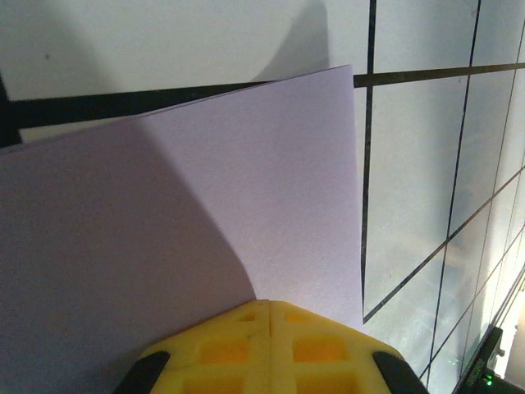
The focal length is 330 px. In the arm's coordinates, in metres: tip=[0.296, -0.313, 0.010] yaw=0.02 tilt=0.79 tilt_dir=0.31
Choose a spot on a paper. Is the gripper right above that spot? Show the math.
Paper: pixel (148, 223)
Going straight down, the gripper lands at: (262, 314)
Gap right in the picture ≈ -0.031 m
Gap up in the picture ≈ 0.036 m
Picture right, in the arm's axes = (cos(yaw), sin(yaw)) = (cos(0.02), sin(0.02)) = (1.000, 0.020)
Picture up, in the arm's axes = (-sin(yaw), cos(yaw)) = (-0.020, 1.000)
Move = gap right · picture right + gap up · picture up = -0.031 · (1.000, 0.020) + 0.036 · (-0.020, 1.000) = (-0.032, 0.035) m
Target = tip + move = (0.296, -0.313) + (-0.032, 0.035) = (0.264, -0.278) m
Distance to move = √((-0.032)² + 0.035²) = 0.047 m
Lined up (within 0.02 m)? 0.047 ≥ 0.02, so no
